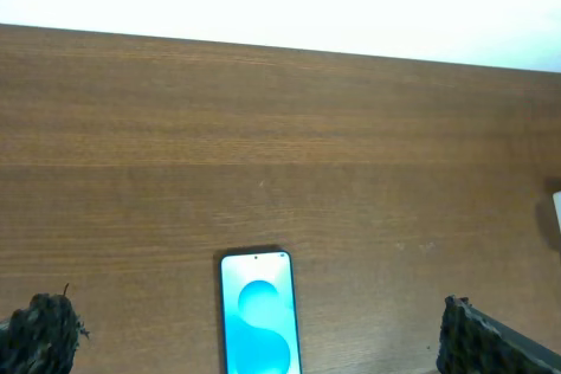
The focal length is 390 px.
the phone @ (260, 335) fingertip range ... 30.7 centimetres
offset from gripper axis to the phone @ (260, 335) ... 0.5 centimetres left, then 22.9 centimetres down
